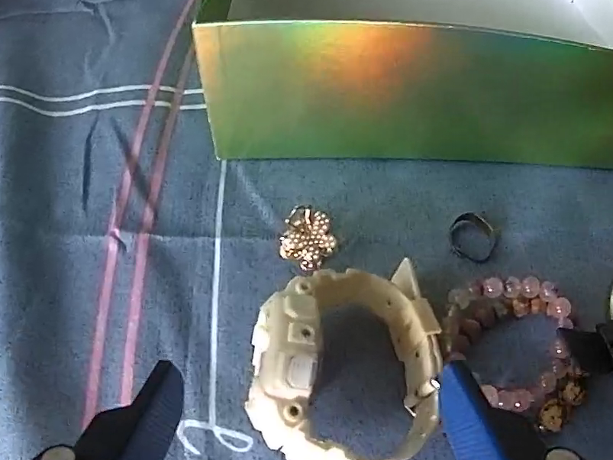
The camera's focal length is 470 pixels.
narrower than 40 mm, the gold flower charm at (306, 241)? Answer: yes
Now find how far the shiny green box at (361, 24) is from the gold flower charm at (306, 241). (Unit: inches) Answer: About 3.2 in, straight-line.
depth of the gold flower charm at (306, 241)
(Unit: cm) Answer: 17.4 cm or so.
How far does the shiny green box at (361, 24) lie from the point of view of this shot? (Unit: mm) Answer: I'd estimate 151 mm.
